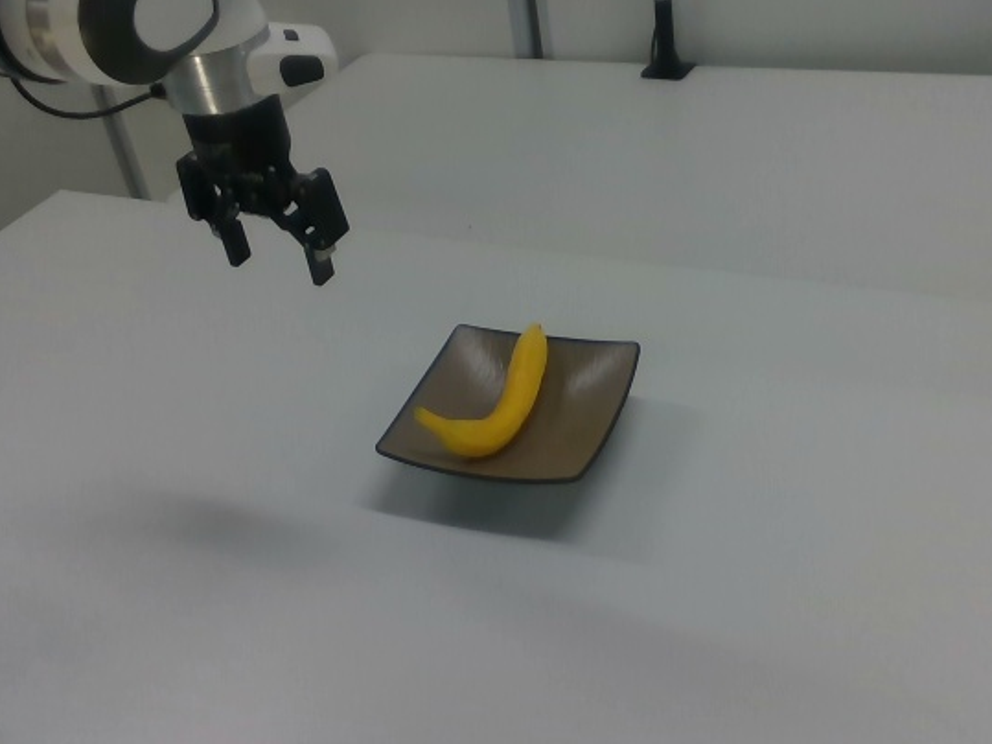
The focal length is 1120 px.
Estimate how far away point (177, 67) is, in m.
0.811
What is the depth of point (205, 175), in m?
0.933
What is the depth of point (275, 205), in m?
0.897
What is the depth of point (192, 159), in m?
0.929
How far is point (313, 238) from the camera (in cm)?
90.7
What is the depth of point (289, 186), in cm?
89.0
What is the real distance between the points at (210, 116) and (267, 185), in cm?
6.8
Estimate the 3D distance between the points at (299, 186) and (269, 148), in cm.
3.7
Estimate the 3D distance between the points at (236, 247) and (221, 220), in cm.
3.6
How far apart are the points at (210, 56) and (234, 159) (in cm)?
8.7
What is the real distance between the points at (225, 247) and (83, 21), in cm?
30.1
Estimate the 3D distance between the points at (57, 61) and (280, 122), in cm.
18.8
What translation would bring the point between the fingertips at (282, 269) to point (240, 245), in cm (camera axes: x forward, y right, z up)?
1.2, -4.0, 2.1
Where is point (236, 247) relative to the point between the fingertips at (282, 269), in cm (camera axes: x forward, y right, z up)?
0.9, -4.2, 1.9
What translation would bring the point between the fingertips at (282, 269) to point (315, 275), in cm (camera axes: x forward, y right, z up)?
-3.5, 3.5, -0.6
